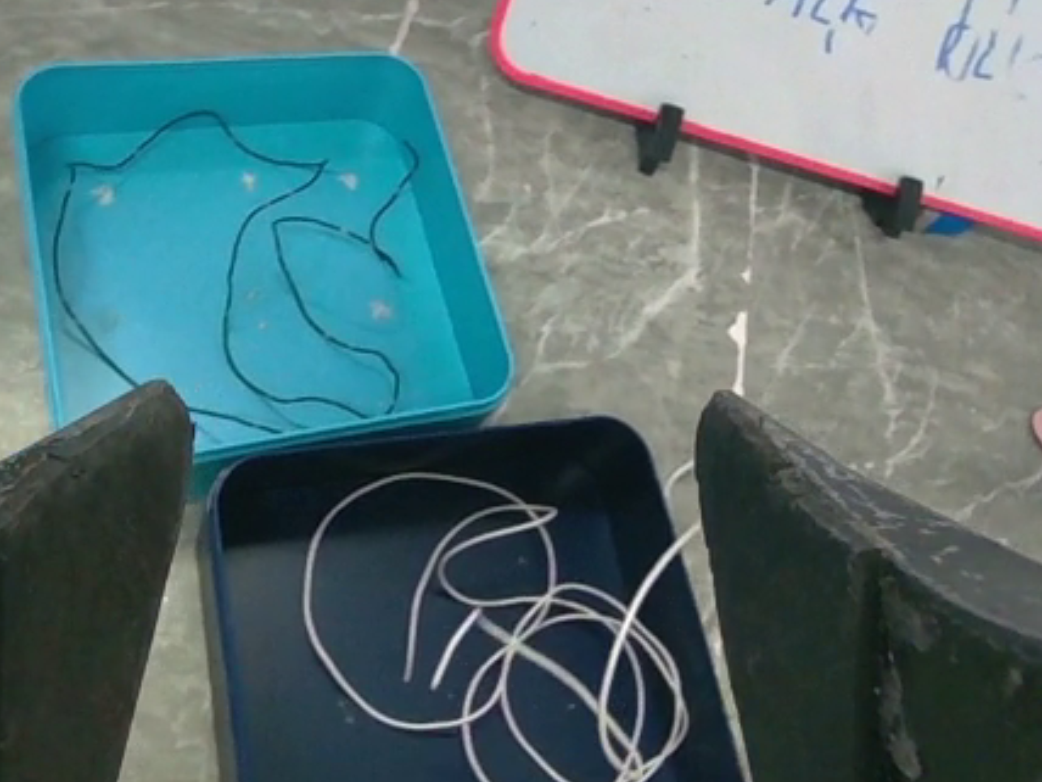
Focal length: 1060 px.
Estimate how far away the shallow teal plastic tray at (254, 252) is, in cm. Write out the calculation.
Physical size ~ 19.3 cm
Edges: (37, 290), (471, 233)
Size in the image = sqrt((471 - 37)**2 + (290 - 233)**2) = 438 px
Depth = focal length * physical size / size in the image = 1060 * 19.3 / 438 = 46.7 cm
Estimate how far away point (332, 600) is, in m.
0.43
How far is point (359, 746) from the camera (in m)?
0.41
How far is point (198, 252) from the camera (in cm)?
48.6
